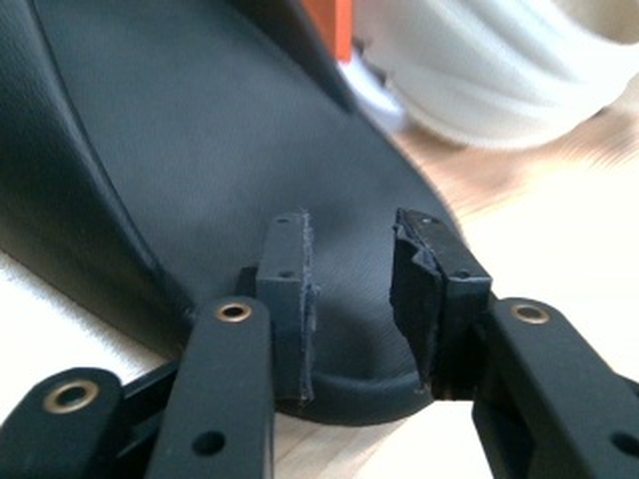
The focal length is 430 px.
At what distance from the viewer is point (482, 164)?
18.3 centimetres

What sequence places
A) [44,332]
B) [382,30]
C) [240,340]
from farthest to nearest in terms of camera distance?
1. [382,30]
2. [44,332]
3. [240,340]

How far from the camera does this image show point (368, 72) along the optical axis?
6.57 inches

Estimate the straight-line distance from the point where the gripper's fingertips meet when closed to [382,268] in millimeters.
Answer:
18

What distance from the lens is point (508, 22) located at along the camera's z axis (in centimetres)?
12.8

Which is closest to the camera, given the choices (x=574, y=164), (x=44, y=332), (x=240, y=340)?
(x=240, y=340)

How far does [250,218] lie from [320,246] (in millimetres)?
21

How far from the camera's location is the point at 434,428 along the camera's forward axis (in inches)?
5.04

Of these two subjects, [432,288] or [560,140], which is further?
[560,140]

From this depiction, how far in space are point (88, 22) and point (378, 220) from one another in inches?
4.02

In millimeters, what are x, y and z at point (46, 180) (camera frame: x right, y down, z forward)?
(-49, -11, 75)

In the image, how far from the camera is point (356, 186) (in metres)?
0.139

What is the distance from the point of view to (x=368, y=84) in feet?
0.540

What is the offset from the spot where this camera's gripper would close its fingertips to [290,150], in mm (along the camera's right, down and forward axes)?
(-17, -34, 23)

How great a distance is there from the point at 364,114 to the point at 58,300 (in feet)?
0.383

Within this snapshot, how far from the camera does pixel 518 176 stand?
18.8 centimetres

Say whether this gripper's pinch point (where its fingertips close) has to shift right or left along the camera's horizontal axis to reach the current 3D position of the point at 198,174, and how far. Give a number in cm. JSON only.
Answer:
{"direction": "left", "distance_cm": 4.0}

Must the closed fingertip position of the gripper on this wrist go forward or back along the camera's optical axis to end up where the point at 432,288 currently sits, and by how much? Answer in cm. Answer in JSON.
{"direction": "back", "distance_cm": 3.8}

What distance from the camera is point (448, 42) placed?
5.46 inches

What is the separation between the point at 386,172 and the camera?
0.487 ft

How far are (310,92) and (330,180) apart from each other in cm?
3.8

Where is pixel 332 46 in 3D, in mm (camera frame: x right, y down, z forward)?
(5, -71, 158)

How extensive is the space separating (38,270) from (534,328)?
0.346 ft

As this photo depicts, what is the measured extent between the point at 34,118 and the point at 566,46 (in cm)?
13.8

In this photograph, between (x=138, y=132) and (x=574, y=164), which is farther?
(x=574, y=164)

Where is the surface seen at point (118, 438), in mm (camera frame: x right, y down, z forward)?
(-26, 25, 54)
